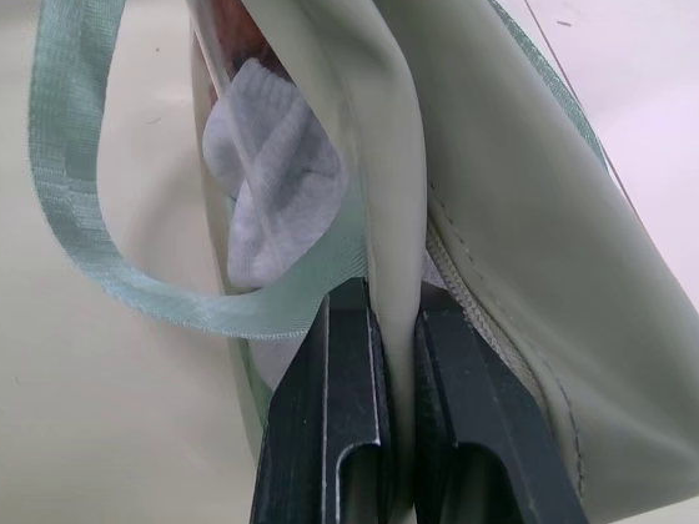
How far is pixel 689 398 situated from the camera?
8.0cm

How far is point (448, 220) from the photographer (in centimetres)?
9.6

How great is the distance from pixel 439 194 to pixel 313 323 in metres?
0.039

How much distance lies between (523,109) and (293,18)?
4.6cm

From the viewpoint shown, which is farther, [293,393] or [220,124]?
[220,124]

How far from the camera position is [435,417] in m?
0.062

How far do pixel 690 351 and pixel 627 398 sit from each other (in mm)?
12

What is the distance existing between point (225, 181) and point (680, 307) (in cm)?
14.0

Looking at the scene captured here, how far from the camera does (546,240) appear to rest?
0.089 meters

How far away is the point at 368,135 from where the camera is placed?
3.19 inches

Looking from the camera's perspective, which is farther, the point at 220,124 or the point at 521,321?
the point at 220,124

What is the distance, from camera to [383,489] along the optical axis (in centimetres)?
6.1

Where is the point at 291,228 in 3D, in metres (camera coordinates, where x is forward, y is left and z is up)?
(0.154, 0.018, 0.010)

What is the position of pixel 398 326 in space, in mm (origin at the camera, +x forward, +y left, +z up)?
(73, -7, -9)

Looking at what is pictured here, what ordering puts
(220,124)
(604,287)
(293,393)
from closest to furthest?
1. (293,393)
2. (604,287)
3. (220,124)

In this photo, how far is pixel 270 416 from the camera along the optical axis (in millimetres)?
62

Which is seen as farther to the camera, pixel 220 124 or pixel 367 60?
pixel 220 124

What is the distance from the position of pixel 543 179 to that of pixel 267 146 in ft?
0.320

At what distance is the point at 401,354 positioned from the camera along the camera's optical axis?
7.2 centimetres

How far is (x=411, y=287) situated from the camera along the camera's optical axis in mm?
75

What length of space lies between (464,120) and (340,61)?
26mm

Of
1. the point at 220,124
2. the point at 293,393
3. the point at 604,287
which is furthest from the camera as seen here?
the point at 220,124

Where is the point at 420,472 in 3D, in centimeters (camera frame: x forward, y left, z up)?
(6.8, -1.0, -2.9)
